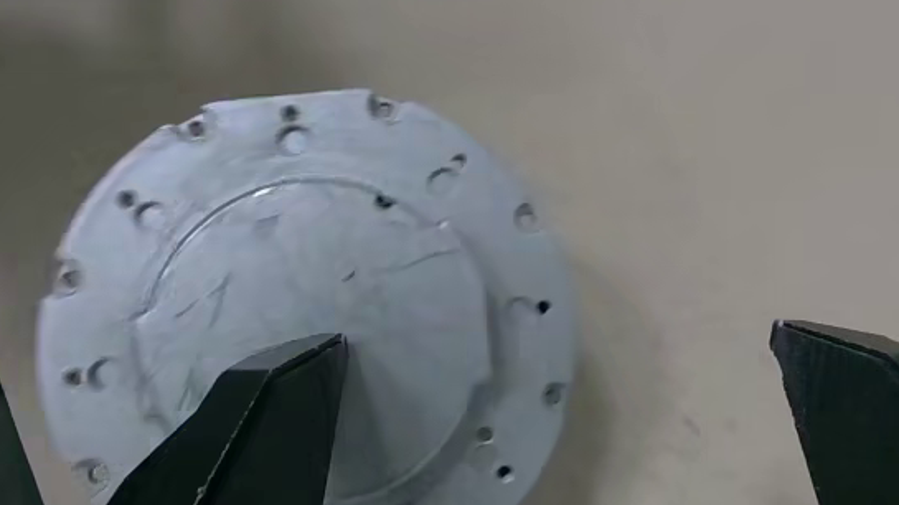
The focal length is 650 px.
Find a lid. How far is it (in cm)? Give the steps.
Location: (310, 296)
Endpoints: (70, 227), (556, 441)
Size in pixels = sqrt((556 - 70)^2 + (441 - 227)^2) = 531 px
Physical size ≈ 8.8 cm
Distance = focal length * physical size / size in pixels = 650 * 8.8 / 531 = 10.8 cm
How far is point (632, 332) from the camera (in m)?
0.160
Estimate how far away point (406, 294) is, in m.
0.099
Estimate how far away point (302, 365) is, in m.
0.083
